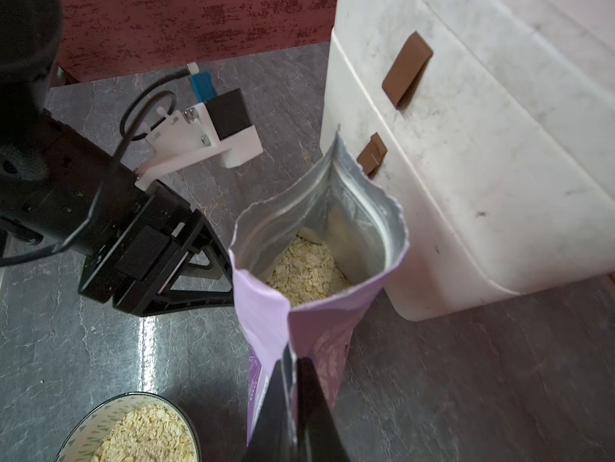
Work out how far the oat-filled green-lattice white bowl @ (137, 427) is from the camera's viewpoint. Use cm. 22.6 cm
Quick one: in the hand's frame, is the oat-filled green-lattice white bowl @ (137, 427) up or down from the tool line, and how far in cm? 15.9 cm down
gripper to the oat-filled green-lattice white bowl @ (137, 427): go left or go right? Left
